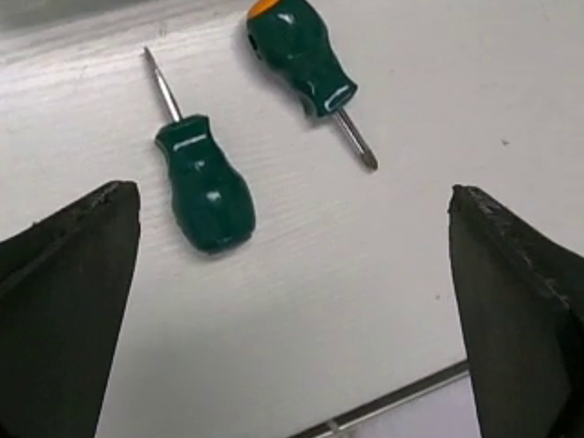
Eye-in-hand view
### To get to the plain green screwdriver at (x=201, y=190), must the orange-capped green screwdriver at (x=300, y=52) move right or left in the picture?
left

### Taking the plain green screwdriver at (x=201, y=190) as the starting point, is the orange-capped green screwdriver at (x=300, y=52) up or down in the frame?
up

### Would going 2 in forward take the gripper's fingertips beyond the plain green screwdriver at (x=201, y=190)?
nope

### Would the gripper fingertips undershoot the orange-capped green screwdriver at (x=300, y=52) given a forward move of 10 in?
nope

